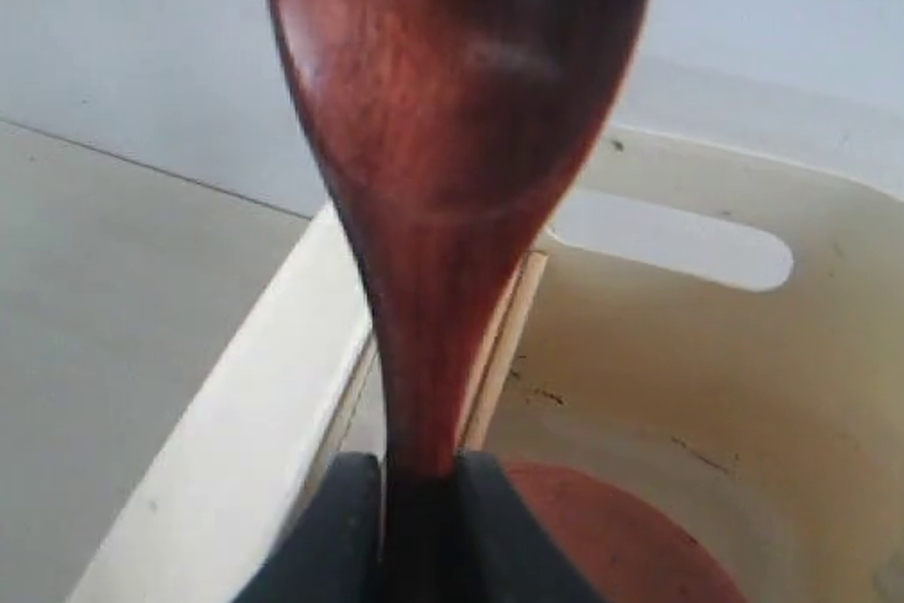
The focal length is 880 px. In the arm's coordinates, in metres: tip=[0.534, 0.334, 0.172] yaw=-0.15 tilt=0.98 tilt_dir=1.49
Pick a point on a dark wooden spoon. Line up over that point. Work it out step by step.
Dark wooden spoon: pixel (450, 145)
Going straight down, the gripper lands at: (419, 519)
Error right in the image ≈ 0.007 m
Error up in the image ≈ 0.023 m
Image right, in the arm's axes = (cos(yaw), sin(yaw)) = (cos(-0.15), sin(-0.15)) = (0.989, -0.149)
Image up, in the arm's axes = (-sin(yaw), cos(yaw)) = (0.149, 0.989)
Move = error right × image right + error up × image up = 0.007 × (0.989, -0.149) + 0.023 × (0.149, 0.989) = (0.010, 0.022) m
New position = tip + move = (0.534, 0.334) + (0.010, 0.022) = (0.544, 0.356) m
Length of the move = √(0.010² + 0.022²) = 0.024 m
Lined up before the move (within 0.02 m)? 0.024 ≥ 0.02, so no
